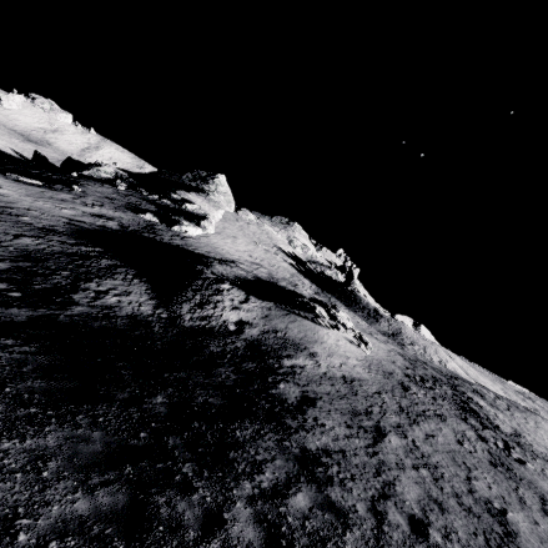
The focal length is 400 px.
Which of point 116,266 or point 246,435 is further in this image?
point 116,266

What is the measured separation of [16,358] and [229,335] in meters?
11.2

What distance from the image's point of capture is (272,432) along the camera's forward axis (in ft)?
34.0

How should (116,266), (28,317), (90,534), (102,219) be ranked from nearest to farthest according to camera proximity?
(90,534) → (28,317) → (116,266) → (102,219)

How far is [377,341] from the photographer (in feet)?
117

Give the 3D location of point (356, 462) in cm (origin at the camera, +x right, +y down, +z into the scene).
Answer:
(225, 518, 1054)

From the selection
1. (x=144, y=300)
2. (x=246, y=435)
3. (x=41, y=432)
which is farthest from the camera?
(x=144, y=300)

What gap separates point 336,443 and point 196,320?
10.6 meters

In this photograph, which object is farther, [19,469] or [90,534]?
[19,469]

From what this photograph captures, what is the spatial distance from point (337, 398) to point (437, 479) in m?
5.11

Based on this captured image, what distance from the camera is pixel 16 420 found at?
6640mm

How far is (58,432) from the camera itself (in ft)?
22.1

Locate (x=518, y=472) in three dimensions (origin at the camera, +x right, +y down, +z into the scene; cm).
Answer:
(1035, 843, 1625)

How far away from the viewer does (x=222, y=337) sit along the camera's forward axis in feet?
61.9

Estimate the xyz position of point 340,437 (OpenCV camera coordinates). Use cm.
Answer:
(205, 510, 1199)

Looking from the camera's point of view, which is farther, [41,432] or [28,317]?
[28,317]

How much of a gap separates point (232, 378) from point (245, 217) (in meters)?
64.3

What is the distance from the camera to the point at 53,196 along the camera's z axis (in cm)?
3702

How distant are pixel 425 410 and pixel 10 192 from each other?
3270 centimetres

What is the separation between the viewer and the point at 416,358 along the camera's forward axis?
3932 centimetres

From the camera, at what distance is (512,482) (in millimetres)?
14639

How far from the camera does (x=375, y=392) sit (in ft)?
62.6

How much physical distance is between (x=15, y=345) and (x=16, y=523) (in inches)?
273
